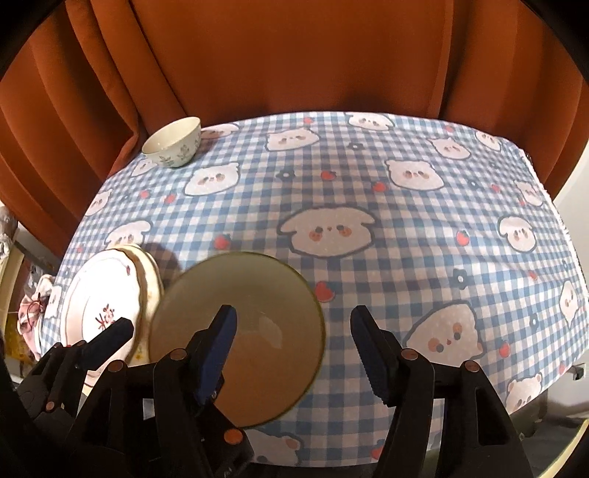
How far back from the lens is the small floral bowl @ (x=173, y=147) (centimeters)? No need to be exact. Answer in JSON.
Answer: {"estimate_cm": 32}
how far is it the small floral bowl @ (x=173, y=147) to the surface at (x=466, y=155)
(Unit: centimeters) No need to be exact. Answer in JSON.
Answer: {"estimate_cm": 58}
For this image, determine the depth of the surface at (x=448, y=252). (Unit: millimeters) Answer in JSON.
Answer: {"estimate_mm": 241}
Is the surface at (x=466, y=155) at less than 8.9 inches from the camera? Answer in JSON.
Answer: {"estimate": false}
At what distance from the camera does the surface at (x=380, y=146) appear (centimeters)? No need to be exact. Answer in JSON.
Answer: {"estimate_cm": 36}
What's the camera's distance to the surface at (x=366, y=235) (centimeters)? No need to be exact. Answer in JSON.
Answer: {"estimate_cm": 27}
